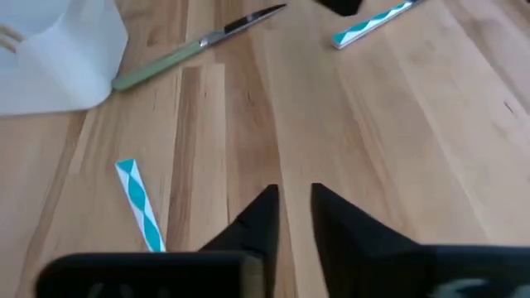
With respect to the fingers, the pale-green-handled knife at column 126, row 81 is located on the left.
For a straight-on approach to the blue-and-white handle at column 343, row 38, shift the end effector three inches right and three inches up.
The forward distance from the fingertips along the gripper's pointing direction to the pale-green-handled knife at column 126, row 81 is seven inches.
